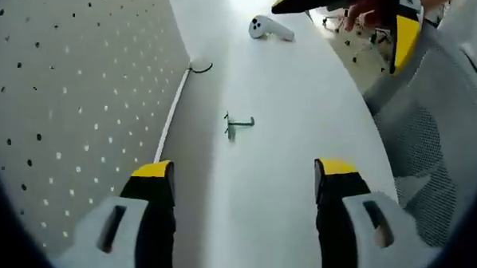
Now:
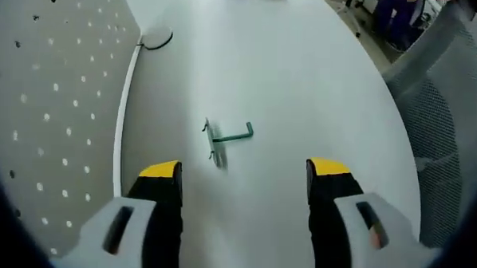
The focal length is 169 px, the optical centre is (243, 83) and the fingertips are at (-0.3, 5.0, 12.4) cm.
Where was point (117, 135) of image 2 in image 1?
[164, 131]
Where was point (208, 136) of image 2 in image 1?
[226, 121]
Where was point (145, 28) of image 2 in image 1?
[193, 56]
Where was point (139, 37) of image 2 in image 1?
[188, 62]
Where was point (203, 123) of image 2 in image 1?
[225, 115]
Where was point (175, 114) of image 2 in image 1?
[209, 114]
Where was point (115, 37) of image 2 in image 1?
[167, 56]
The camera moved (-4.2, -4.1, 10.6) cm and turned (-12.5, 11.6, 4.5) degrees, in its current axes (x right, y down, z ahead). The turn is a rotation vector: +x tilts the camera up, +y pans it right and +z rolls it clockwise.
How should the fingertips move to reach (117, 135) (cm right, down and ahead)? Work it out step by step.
Same point in image 1: (164, 131)
Lens distortion: too large to triangulate
Estimated depth ~ 14.4 cm
Right of the camera ~ -14.1 cm
Down from the camera ~ 5.8 cm
From the fingertips = (right, down, depth) - fingertips = (-14.1, 5.8, 14.4) - (-0.3, 5.0, 12.4) = (-13.8, 0.8, 2.0) cm
Between the fingers? no
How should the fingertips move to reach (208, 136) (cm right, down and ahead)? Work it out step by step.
Same point in image 1: (226, 121)
Lens distortion: small
Corrected for the turn = (226, 121) rotated by (12.5, -11.6, -4.5) degrees = (193, 87)
Shift in y = 87 - 136 = -49 px
Pixels from centre = 87 - 83 = 4 px
Depth = (focal length * move down - pixels from centre * move ahead) / shift = (169 * (-4.1) - 4 * 10.6) / (-49) = (-692.9 - 42.4) / (-49) = -735.3 / (-49) = 15.0 cm
Right of the camera ~ -3.3 cm
Down from the camera ~ 4.9 cm
From the fingertips = (right, down, depth) - fingertips = (-3.3, 4.9, 15.0) - (-0.3, 5.0, 12.4) = (-3.0, -0.1, 2.6) cm
Between the fingers? no
